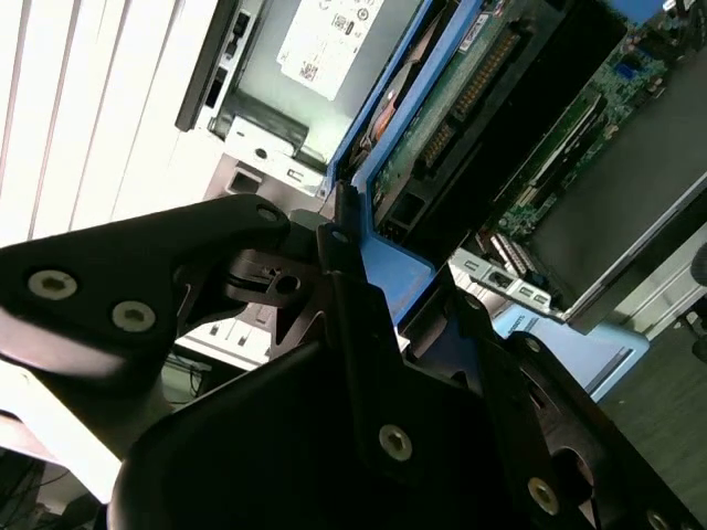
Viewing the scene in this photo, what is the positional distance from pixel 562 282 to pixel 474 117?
0.318 m

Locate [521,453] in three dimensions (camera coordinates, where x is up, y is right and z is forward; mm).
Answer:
(-34, 30, 76)

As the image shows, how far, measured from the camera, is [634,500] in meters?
0.083

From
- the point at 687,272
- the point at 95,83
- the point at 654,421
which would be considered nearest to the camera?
the point at 95,83

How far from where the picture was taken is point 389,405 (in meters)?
0.071

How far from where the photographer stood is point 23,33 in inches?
15.79

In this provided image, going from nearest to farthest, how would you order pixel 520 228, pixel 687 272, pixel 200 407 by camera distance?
1. pixel 200 407
2. pixel 520 228
3. pixel 687 272

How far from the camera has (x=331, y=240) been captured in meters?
0.115

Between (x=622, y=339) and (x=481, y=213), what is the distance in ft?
1.778

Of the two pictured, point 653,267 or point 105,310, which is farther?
point 653,267

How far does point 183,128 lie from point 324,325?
23.7 centimetres

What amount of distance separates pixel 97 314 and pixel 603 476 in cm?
10.2

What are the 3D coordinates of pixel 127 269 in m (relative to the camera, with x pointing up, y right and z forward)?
(-0.001, -0.039, 0.075)

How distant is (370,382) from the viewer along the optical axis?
0.074 meters

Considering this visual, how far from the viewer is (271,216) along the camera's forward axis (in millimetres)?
109

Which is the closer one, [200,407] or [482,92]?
[200,407]

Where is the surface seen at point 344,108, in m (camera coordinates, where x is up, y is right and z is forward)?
(0.101, -0.005, 0.288)

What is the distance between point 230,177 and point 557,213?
1.125 ft

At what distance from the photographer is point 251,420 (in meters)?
0.065

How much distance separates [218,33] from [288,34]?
42mm

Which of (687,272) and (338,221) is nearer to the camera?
(338,221)

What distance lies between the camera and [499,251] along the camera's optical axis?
426 mm

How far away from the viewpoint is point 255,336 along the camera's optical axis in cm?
59.0
